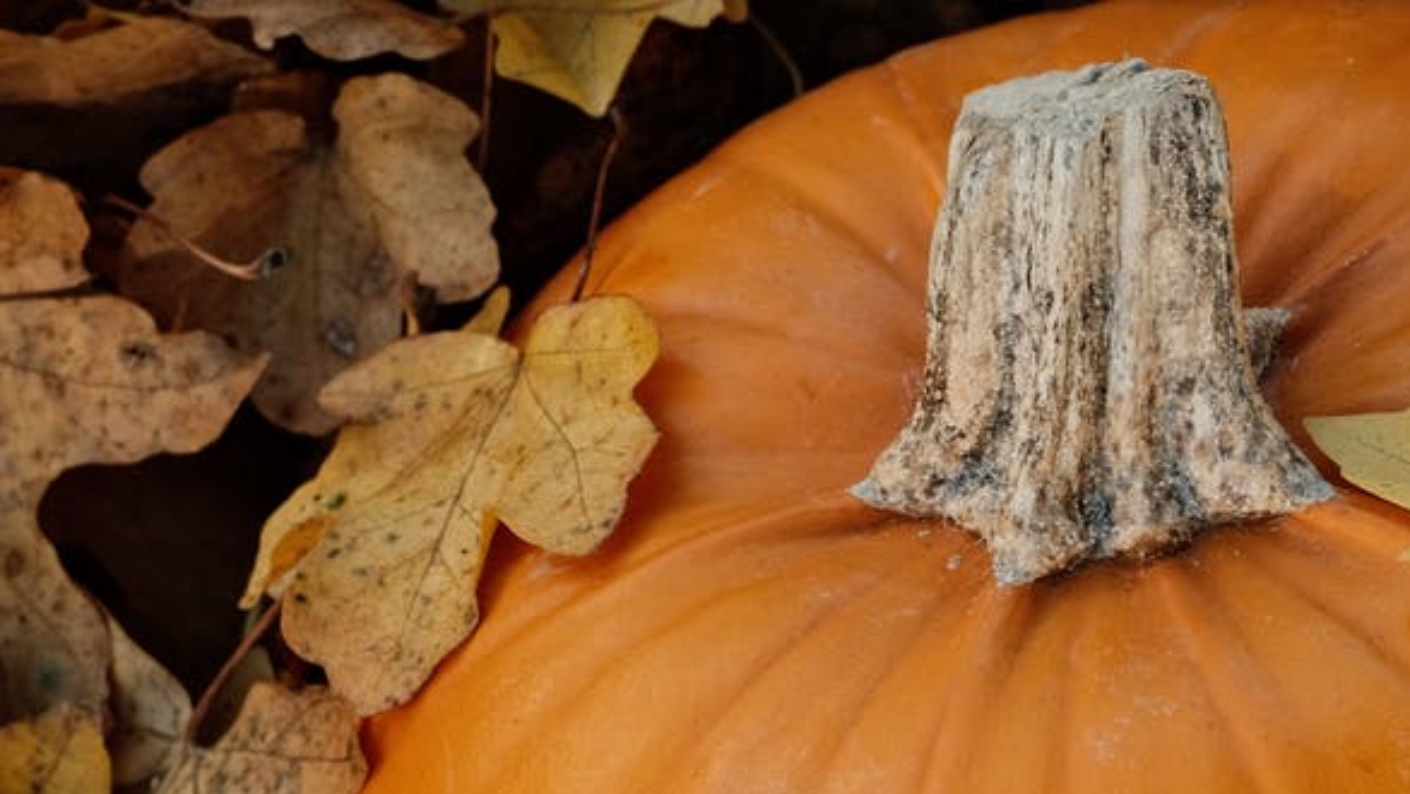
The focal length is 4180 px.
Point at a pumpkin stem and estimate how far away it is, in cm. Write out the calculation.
Location: (1091, 333)
Edges: (1086, 559), (1091, 68)
Size in pixels = sqrt((1091 - 1086)^2 + (559 - 68)^2) = 491 px
Actual size ≈ 7.1 cm
Depth = focal length * actual size / size in pixels = 4180 * 7.1 / 491 = 60.4 cm
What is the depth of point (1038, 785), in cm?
57.9
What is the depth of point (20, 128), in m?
0.722
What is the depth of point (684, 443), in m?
0.635
